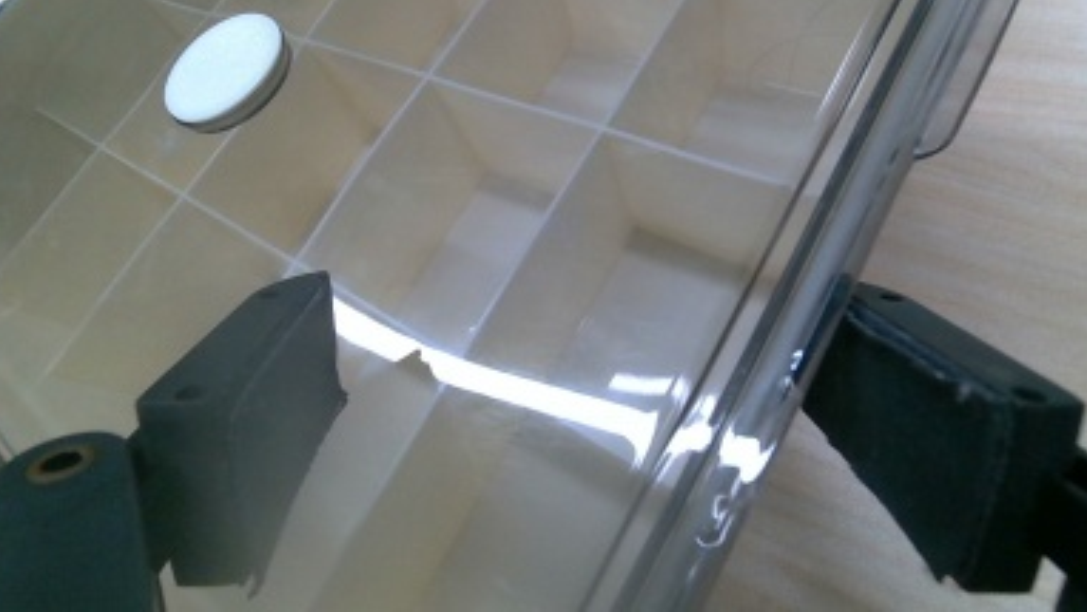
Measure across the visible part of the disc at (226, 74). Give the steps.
Real size ~ 3.4 cm
Edges: (179, 122), (277, 23)
Apparent size = sqrt((277 - 179)**2 + (122 - 23)**2) = 139 px
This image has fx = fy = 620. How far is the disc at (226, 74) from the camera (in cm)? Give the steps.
Distance from the camera = focal length * real size / apparent size = 620 * 3.4 / 139 = 15.2 cm
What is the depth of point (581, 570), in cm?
15.3
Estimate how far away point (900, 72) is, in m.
0.093
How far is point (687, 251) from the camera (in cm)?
17.4
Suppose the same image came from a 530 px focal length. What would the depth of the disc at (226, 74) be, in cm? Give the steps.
Distance from the camera = focal length * real size / apparent size = 530 * 3.4 / 139 = 13.0 cm
